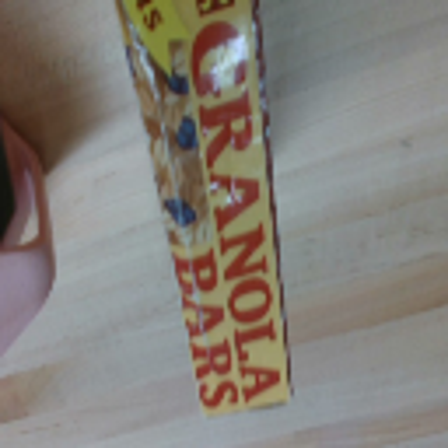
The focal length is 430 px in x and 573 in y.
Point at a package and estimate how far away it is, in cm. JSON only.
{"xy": [197, 64], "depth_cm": 11.2}
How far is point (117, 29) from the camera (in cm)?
22.7
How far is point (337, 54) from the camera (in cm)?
23.5
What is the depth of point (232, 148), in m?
0.12
